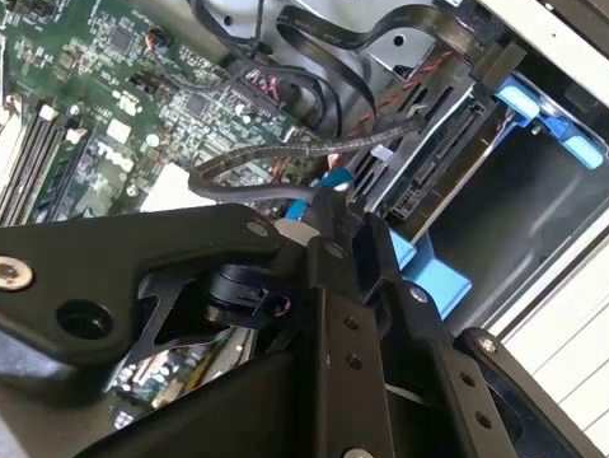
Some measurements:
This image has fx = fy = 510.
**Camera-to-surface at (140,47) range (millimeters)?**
329mm

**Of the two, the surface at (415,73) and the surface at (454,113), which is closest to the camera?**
The surface at (454,113)

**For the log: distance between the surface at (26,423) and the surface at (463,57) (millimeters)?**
139mm

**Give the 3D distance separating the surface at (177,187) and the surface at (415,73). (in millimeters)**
187mm

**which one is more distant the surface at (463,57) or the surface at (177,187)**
The surface at (177,187)

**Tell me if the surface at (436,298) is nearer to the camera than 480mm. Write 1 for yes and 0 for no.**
1

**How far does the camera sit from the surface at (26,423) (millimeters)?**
65mm

